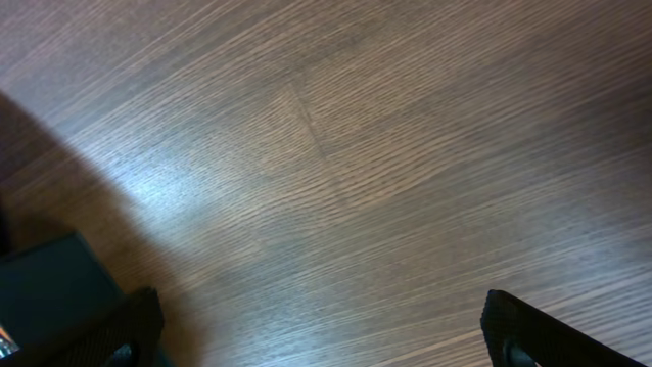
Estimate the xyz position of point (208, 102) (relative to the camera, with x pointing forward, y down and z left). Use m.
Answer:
(0.235, -0.057, 0.083)

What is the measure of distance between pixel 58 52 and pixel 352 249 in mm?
261

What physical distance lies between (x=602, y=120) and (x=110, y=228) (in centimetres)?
36.1

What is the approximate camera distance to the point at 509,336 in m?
0.083

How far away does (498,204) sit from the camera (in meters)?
0.225

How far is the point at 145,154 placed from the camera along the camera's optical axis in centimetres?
24.9

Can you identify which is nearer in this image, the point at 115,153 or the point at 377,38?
the point at 377,38

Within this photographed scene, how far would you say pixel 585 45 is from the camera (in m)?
0.199

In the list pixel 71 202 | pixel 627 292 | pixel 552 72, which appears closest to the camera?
pixel 552 72

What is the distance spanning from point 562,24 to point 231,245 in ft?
0.871

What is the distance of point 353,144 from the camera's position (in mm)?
228

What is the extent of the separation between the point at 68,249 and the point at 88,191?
48 millimetres

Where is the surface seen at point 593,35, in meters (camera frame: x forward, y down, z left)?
(0.197, -0.088, -0.159)

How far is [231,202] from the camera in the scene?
0.249 metres

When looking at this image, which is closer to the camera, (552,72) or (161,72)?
(552,72)

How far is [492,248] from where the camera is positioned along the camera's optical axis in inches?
9.12

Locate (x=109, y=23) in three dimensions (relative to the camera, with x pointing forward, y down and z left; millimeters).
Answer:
(231, -114, 153)

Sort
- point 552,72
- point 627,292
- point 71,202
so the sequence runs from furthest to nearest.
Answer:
point 71,202 → point 627,292 → point 552,72

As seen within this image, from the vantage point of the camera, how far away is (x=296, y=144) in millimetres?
233

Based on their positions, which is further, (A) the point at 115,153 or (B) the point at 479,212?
(A) the point at 115,153

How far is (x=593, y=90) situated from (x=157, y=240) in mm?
322

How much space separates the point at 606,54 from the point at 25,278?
40.0 centimetres

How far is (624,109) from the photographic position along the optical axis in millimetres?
203
